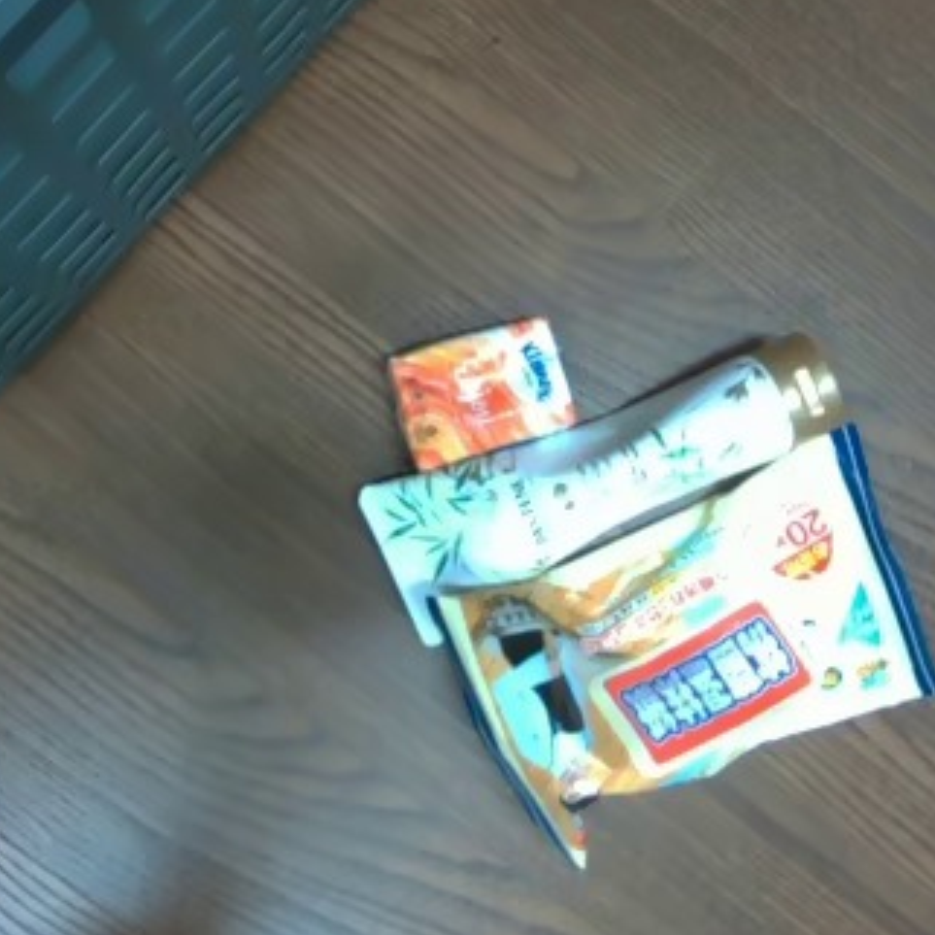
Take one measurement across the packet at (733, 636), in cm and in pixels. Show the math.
Actual span ≈ 20.3 cm
Endpoints: (487, 741), (898, 567)
Apparent span = √((898 - 487)² + (741 - 567)²) = 446 px
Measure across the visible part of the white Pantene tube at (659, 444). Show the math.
Actual span ≈ 21.0 cm
Endpoints: (392, 569), (825, 367)
Apparent span = √((825 - 392)² + (569 - 367)²) = 478 px
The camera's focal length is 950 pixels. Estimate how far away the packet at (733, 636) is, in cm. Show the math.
Distance = focal length × actual span / apparent span = 950 × 20.3 / 446 = 43.2 cm
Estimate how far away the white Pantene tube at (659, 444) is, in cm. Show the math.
Distance = focal length × actual span / apparent span = 950 × 21.0 / 478 = 41.7 cm
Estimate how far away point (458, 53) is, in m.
0.448
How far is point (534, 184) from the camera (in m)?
0.450
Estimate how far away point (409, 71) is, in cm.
44.6
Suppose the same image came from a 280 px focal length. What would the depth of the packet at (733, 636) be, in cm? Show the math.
Distance = focal length × actual span / apparent span = 280 × 20.3 / 446 = 12.7 cm
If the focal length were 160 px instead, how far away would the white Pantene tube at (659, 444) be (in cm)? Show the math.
Distance = focal length × actual span / apparent span = 160 × 21.0 / 478 = 7.0 cm
